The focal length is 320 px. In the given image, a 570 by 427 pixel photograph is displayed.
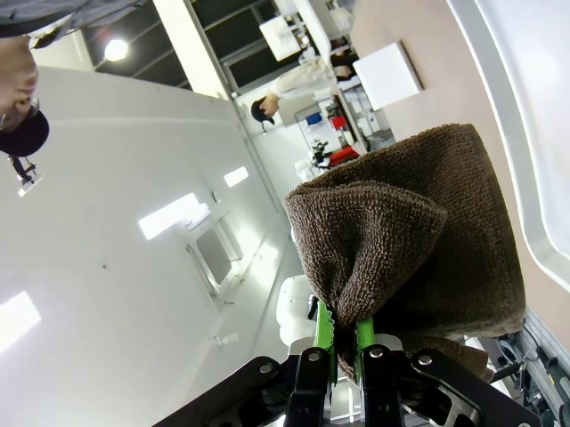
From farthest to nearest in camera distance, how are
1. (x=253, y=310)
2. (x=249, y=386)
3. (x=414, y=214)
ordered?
(x=253, y=310) > (x=414, y=214) > (x=249, y=386)

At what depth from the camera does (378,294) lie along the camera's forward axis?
0.383 ft

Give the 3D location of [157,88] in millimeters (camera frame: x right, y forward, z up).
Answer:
(-1403, 3300, 1537)

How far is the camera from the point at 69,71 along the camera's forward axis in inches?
77.75

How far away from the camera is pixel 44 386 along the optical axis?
1121 mm

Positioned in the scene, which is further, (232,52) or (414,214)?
(232,52)

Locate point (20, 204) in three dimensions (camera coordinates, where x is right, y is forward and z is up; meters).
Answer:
(-1.417, 1.370, 0.106)

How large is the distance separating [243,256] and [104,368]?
2402 millimetres

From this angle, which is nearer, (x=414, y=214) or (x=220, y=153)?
(x=414, y=214)

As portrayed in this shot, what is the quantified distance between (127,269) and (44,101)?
1328mm

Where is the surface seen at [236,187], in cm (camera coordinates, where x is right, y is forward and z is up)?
(-60.3, 439.4, 49.6)

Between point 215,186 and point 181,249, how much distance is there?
4.273ft

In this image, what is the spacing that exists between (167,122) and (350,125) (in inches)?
82.13

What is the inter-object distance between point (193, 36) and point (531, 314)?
5871mm

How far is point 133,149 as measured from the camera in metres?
2.563

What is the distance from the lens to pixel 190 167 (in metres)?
3.408

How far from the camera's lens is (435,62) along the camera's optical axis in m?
0.415

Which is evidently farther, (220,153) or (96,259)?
(220,153)

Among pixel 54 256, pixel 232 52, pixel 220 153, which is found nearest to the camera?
pixel 54 256

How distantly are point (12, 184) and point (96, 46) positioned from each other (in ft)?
15.879

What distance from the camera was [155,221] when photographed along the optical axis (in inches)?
99.38

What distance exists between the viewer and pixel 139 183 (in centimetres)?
249.1

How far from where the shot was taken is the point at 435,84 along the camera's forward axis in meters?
0.461
